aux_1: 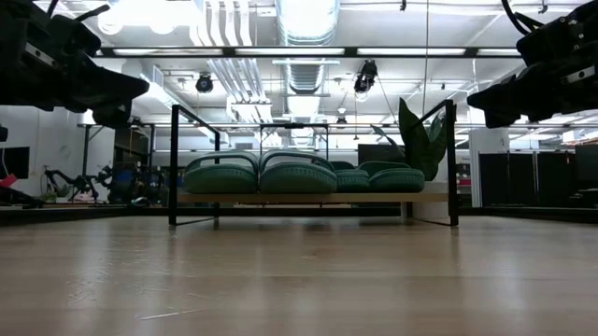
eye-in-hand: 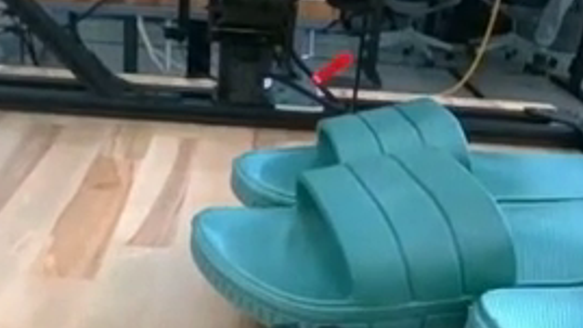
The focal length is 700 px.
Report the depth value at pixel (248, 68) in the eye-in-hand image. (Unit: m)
0.732 m
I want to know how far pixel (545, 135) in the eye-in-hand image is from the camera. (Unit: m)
0.771 m
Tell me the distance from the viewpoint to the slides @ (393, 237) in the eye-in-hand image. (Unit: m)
0.342 m
